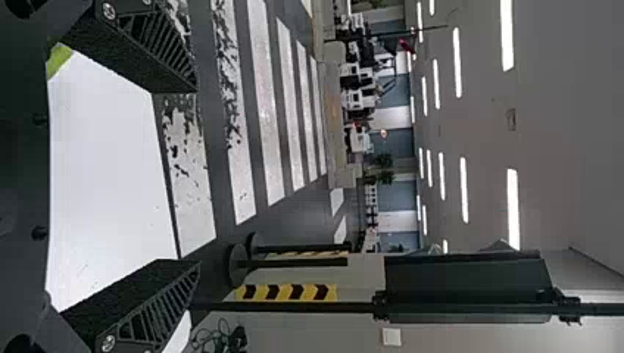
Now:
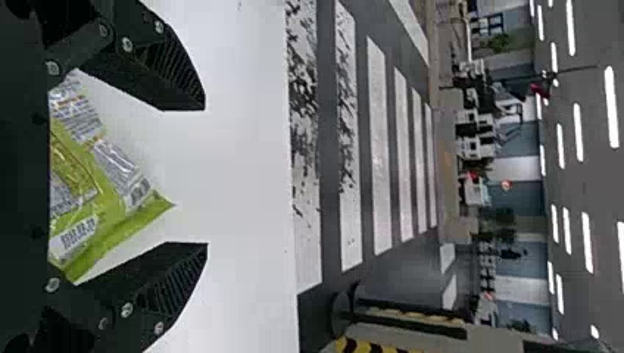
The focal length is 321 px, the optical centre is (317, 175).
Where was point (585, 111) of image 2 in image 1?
[440, 65]
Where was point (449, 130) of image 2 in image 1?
[334, 82]
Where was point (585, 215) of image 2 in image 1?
[440, 154]
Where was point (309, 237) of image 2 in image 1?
[198, 196]
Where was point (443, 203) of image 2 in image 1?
[332, 152]
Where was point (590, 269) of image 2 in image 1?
[443, 197]
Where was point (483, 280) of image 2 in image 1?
[369, 217]
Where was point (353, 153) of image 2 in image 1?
[239, 108]
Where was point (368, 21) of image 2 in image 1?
out of view
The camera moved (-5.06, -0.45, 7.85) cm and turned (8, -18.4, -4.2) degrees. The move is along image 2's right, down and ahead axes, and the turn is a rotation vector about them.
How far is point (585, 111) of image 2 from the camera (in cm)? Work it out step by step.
Same point in image 1: (440, 65)
Lens distortion: small
Without the rotation = (440, 65) rotated by (-8, 18.4, 4.2) degrees = (580, 111)
Shift in x = 580 - 585 = -5 px, too small to triangulate
Estimated depth ≈ 630.7 cm
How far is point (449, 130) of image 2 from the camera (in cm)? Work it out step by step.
Same point in image 1: (334, 82)
Lens distortion: small
Without the rotation = (334, 82) rotated by (-8, 18.4, 4.2) degrees = (446, 130)
Shift in x = 446 - 449 = -3 px, too small to triangulate
Estimated depth ≈ 719.7 cm
